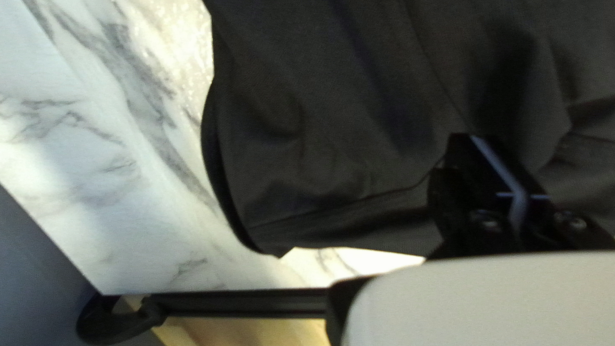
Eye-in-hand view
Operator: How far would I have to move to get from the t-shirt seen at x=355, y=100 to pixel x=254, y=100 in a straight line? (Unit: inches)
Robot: A straight line from the t-shirt seen at x=355, y=100 to pixel x=254, y=100 would be 2.2 inches long.
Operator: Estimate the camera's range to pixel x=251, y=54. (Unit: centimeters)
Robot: From the lens, pixel x=251, y=54 is about 18.5 centimeters away.
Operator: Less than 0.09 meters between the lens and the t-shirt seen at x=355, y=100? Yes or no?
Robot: No.
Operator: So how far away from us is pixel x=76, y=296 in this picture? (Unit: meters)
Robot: Seen from the camera, pixel x=76, y=296 lies at a depth of 0.443 meters.
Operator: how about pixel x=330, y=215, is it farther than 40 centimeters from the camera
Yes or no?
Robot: No.
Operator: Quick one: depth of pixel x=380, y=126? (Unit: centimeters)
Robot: Along the camera's viewing axis, pixel x=380, y=126 is 17.3 centimeters out.
